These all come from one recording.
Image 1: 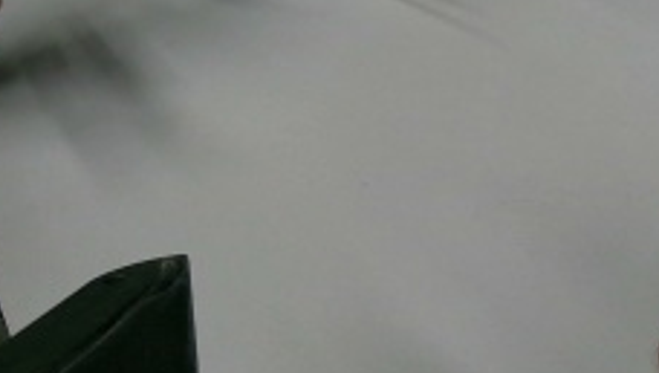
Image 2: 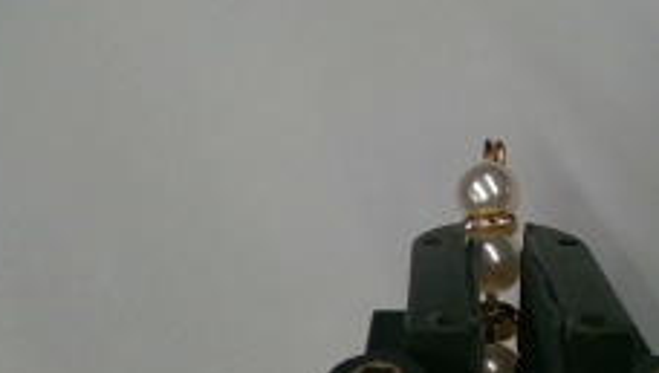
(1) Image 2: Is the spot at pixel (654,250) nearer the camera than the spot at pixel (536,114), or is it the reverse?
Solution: It looks like the spot at pixel (654,250) is nearer.
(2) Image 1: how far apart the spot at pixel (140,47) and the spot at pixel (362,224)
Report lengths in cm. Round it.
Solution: The distance is about 21 cm.
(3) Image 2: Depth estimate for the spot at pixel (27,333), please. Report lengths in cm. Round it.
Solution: 20 cm, roughly.
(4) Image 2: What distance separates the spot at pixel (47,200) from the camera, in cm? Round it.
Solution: Roughly 21 cm.
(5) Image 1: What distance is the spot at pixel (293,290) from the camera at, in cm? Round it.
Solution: 21 cm or so.
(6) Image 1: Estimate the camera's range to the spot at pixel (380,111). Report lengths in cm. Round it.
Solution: Estimated at 26 cm.
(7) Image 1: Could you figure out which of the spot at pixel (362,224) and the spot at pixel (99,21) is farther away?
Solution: That would be the spot at pixel (99,21).
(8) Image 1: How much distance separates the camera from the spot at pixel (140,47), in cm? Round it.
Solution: Estimated at 37 cm.
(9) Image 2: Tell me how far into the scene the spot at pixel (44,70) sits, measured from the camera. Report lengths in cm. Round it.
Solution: Approximately 23 cm.
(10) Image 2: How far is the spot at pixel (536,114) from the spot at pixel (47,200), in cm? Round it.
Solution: Best guess: 15 cm.
